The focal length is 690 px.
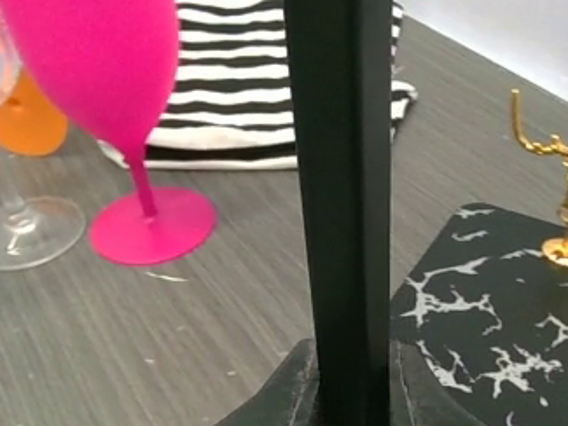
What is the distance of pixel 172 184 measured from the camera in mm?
465

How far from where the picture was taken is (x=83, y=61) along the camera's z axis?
328mm

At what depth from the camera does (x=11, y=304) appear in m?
0.39

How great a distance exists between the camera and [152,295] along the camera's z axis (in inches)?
14.95

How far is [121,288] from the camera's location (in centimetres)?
38.7

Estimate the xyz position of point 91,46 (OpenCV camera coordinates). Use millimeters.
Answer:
(-84, -73, 323)

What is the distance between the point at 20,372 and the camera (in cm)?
34.5

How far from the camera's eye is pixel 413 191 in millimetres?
437

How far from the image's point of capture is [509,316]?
317 millimetres

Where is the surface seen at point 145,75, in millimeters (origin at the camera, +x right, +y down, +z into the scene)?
(-65, -65, 344)

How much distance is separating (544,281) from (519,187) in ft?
0.37

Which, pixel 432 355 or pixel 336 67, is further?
pixel 432 355

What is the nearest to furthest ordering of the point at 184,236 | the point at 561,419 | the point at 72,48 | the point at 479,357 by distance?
the point at 561,419 < the point at 479,357 < the point at 72,48 < the point at 184,236

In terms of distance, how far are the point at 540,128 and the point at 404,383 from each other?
1.380ft

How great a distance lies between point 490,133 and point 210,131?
0.20m

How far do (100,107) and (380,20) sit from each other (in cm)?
28.5

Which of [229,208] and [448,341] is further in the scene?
[229,208]

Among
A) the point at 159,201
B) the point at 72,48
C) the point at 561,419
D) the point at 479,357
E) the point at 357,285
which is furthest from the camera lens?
the point at 159,201

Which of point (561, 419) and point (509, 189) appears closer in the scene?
point (561, 419)

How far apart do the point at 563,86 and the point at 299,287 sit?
0.31m

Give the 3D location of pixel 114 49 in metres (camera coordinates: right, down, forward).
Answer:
(-0.075, -0.073, 0.327)

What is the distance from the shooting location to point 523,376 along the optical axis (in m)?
0.29

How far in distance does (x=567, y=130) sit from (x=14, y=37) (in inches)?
14.04
